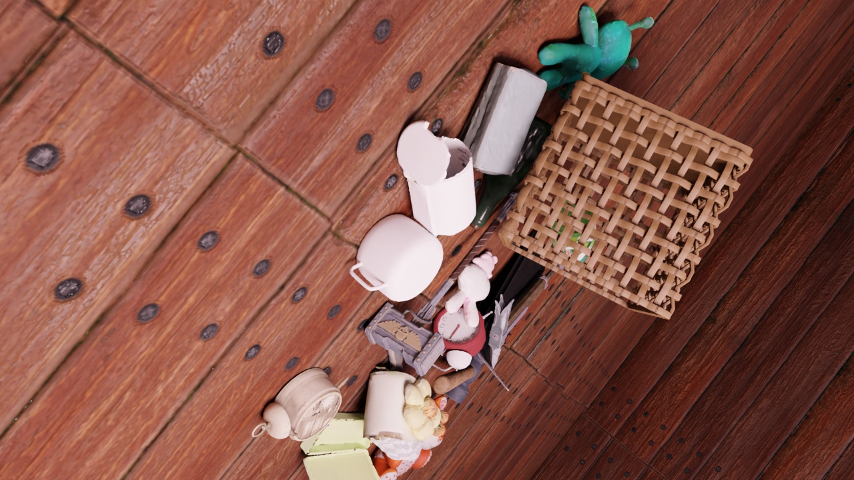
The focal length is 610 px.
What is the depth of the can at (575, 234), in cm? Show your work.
Edges: (591, 211), (568, 256)
Physical size parallel to the image plane: about 9.3 cm
Size in the image = sqrt((591 - 568)^2 + (256 - 211)^2) = 51 px
Distance from the camera = focal length * physical size / size in the image = 610 * 9.3 / 51 = 111.2 cm
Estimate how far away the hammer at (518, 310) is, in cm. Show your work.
Edges: (549, 270), (488, 364)
Physical size parallel to the image plane: about 20.7 cm
Size in the image = sqrt((549 - 488)^2 + (364 - 270)^2) = 112 px
Distance from the camera = focal length * physical size / size in the image = 610 * 20.7 / 112 = 112.7 cm
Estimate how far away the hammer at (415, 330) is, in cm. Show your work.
Edges: (368, 340), (516, 194)
Physical size parallel to the image plane: about 30.3 cm
Size in the image = sqrt((516 - 368)^2 + (340 - 194)^2) = 208 px
Distance from the camera = focal length * physical size / size in the image = 610 * 30.3 / 208 = 88.9 cm
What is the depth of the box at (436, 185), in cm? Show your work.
Edges: (421, 121), (452, 235)
Physical size parallel to the image plane: about 13.5 cm
Size in the image = sqrt((452 - 421)^2 + (235 - 121)^2) = 118 px
Distance from the camera = focal length * physical size / size in the image = 610 * 13.5 / 118 = 69.8 cm
